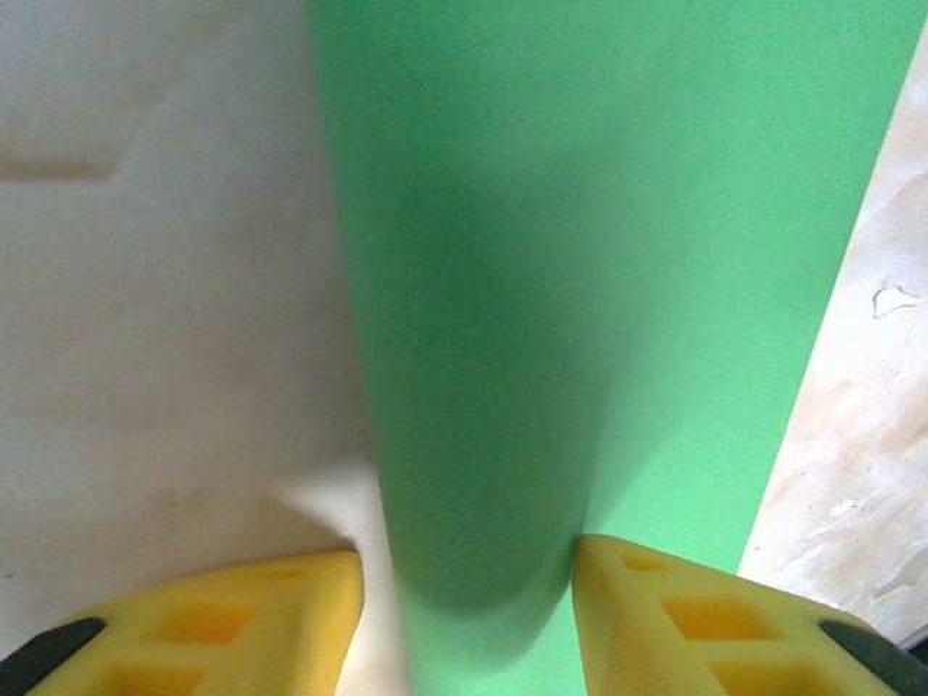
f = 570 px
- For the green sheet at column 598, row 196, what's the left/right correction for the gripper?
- Lining my fingers up with the green sheet at column 598, row 196 takes a sideways move of 17 millimetres right.
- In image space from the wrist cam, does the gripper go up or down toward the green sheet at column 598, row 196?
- In the wrist camera frame, the gripper points at the green sheet at column 598, row 196 by going up.
